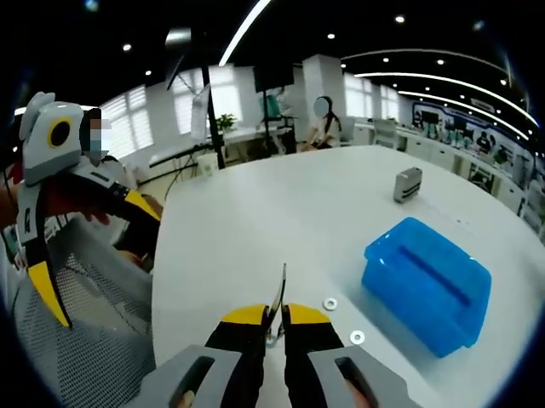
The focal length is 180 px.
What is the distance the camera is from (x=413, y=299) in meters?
0.119

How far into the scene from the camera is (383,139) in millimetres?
2302

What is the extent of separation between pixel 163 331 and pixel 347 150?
0.939 meters

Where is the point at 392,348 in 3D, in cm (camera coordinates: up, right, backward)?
(-12.9, 11.7, -11.4)

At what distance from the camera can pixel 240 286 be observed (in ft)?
0.686

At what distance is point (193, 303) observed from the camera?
186mm

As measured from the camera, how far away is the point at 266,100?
1.530 m

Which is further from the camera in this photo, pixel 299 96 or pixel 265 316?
pixel 299 96

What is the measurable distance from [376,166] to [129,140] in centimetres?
480.1

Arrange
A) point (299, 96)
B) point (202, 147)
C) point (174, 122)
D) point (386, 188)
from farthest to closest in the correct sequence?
point (299, 96) → point (174, 122) → point (202, 147) → point (386, 188)

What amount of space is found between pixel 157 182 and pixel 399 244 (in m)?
4.456

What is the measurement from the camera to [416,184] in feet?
1.095

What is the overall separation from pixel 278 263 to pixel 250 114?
455.4 centimetres

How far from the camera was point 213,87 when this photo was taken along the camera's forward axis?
323.8 cm

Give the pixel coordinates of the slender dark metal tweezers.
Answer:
(282, 285)

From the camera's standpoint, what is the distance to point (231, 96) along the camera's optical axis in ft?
11.567

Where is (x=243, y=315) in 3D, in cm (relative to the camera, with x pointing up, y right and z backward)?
(-5.1, -1.6, -8.4)

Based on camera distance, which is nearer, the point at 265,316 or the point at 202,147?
the point at 265,316
